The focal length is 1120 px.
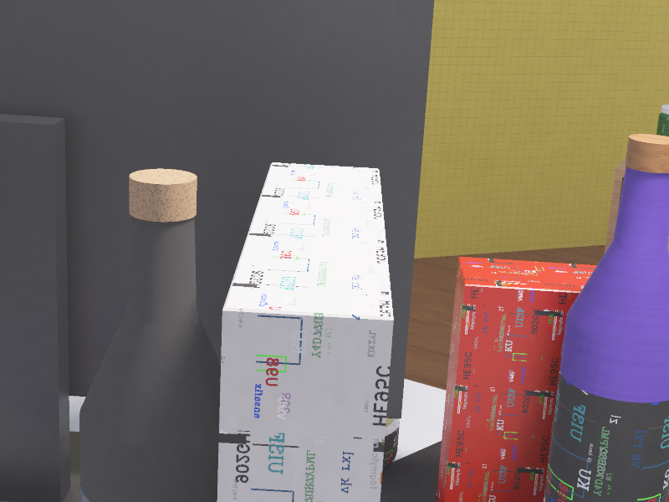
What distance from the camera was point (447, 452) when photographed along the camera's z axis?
77.1 cm

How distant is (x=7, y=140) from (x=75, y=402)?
0.327 m

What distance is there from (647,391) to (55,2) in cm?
43.8

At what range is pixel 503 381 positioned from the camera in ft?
2.443

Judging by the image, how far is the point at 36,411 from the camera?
764 millimetres

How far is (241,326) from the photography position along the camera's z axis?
341mm

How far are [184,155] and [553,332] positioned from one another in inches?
10.58

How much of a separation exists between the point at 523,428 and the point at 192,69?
32.4 cm

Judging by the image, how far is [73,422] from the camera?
0.930 meters

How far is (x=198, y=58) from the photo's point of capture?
71.6cm

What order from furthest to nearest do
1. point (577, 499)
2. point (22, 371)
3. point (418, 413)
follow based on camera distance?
point (418, 413) → point (22, 371) → point (577, 499)

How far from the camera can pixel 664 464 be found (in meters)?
0.684

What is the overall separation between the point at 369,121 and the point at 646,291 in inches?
8.05

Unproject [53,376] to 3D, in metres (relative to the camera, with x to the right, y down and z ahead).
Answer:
(-0.190, 0.085, 0.756)

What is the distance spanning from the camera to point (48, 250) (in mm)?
730

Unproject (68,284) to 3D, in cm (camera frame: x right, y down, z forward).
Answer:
(-18.2, 2.3, 76.5)

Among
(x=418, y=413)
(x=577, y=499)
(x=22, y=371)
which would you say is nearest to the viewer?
(x=577, y=499)

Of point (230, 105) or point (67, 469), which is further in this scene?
point (67, 469)

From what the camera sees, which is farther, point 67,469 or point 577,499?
point 67,469

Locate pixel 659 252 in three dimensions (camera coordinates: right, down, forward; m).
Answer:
(0.192, 0.001, 0.660)

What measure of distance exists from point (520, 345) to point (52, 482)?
337 mm

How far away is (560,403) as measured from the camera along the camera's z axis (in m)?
0.697

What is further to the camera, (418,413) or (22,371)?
(418,413)
